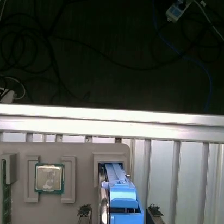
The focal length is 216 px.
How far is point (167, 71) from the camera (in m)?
1.097
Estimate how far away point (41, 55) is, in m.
1.087
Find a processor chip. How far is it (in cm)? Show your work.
Pixel: (49, 177)
Opposite edges: (35, 177), (64, 178)
Apparent size = √((64 − 35)² + (178 − 177)²) = 29 px
True size ≈ 3.6 cm
Depth = focal length × true size ÷ apparent size = 216 × 3.6 ÷ 29 = 26.8 cm
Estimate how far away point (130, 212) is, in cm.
13.4
